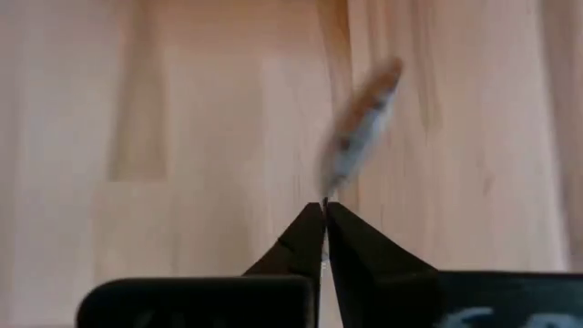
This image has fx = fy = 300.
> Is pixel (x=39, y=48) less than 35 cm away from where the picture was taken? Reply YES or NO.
YES
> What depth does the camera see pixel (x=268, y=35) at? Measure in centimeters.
The camera is 14.3 cm from pixel (x=268, y=35).
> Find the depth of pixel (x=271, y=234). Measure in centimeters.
It's roughly 13.7 cm from the lens.
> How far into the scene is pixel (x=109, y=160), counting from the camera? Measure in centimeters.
Around 14.7 cm.
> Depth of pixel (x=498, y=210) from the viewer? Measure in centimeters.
About 12.9 cm from the camera.
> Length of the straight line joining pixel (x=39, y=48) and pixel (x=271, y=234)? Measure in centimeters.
It's about 15.6 cm.
